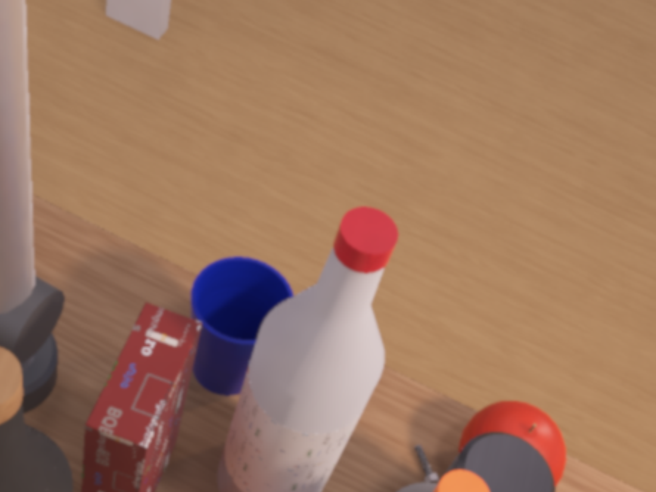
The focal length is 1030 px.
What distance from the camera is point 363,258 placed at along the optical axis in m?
0.513

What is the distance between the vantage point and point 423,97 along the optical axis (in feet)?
7.433

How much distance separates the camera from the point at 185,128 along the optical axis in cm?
206.2

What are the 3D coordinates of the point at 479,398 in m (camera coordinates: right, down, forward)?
(0.268, 0.270, 1.828)

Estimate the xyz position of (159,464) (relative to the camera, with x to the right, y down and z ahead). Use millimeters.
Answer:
(-113, 147, 689)

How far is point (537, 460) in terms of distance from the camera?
66.8 centimetres

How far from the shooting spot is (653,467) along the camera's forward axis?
1.819 metres

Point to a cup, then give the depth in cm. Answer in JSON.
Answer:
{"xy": [235, 314], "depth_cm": 79.1}

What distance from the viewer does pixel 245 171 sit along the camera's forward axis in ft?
6.654

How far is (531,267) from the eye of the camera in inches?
80.25

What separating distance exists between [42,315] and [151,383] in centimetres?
12.1

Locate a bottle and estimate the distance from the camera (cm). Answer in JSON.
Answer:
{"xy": [308, 380], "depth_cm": 57.7}

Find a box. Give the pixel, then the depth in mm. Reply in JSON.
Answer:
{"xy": [136, 426], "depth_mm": 576}

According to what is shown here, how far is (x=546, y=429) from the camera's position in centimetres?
74.5

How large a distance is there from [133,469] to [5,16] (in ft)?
0.880
